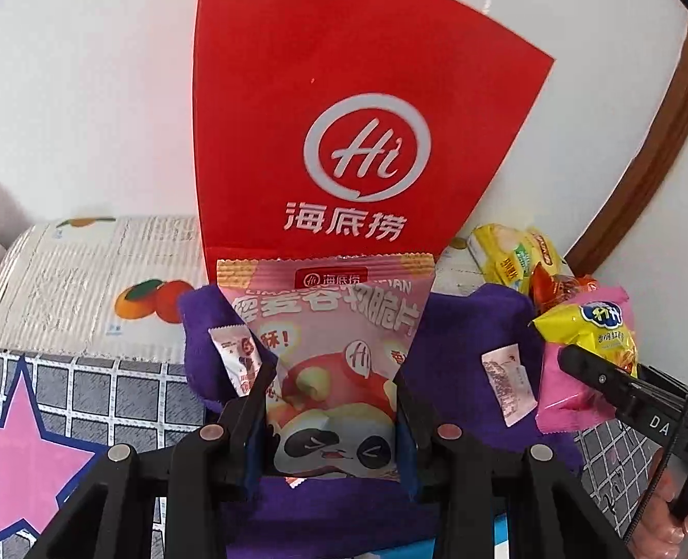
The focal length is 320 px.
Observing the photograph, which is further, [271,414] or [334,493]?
[334,493]

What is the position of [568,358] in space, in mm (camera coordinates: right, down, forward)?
(144, 48, 160)

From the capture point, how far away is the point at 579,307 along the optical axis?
0.563ft

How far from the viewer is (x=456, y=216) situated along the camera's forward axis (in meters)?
0.26

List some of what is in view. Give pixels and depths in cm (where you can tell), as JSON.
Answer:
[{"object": "red paper restaurant carrier bag", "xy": [334, 104], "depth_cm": 16.4}, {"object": "grey checked bedspread", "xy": [77, 397], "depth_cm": 16.8}, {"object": "pink star", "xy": [25, 454]}]

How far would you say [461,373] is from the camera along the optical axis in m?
0.28

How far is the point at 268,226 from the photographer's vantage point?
0.24 metres

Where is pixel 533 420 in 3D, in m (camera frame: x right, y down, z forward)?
(0.198, 0.142, 0.262)

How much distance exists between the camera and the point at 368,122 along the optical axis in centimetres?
17.6

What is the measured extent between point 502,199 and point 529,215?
0.09m

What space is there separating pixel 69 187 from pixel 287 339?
1.187ft

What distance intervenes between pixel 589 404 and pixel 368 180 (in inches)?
8.34

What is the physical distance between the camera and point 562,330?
6.86 inches

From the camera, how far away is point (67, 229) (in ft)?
0.86

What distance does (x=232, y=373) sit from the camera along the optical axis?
0.20 meters

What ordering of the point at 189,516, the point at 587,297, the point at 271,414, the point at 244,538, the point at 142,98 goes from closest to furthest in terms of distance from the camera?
the point at 189,516, the point at 271,414, the point at 244,538, the point at 587,297, the point at 142,98

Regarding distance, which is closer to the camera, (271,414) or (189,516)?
(189,516)

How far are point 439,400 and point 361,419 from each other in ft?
0.67
